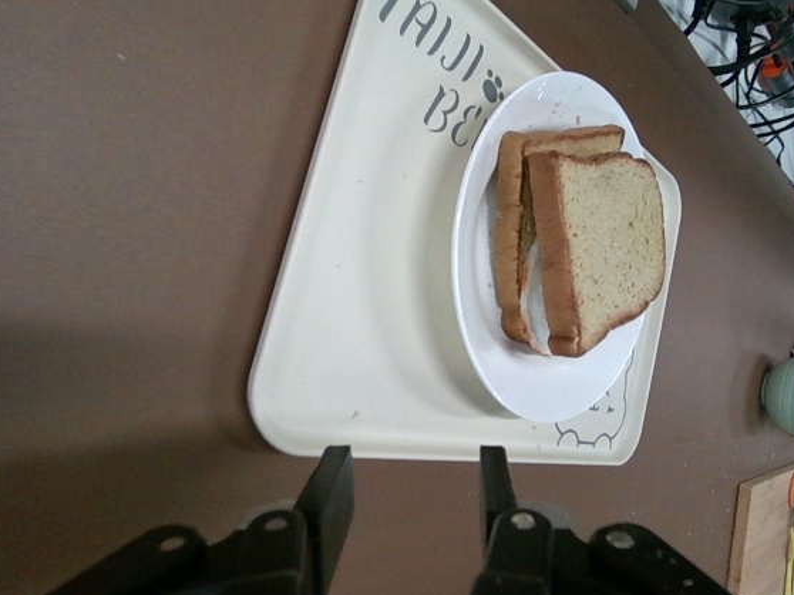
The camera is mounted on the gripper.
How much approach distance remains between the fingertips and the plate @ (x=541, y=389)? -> 7.9 inches.
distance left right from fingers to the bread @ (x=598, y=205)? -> Right by 4.0 inches.
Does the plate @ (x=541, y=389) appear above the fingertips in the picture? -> Yes.
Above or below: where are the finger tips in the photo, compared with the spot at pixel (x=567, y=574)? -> Above.
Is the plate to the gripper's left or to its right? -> Right.
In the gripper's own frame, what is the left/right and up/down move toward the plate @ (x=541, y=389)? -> Right by 2.8 inches / down by 1.4 inches.
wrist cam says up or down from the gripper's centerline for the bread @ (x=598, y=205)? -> Up.
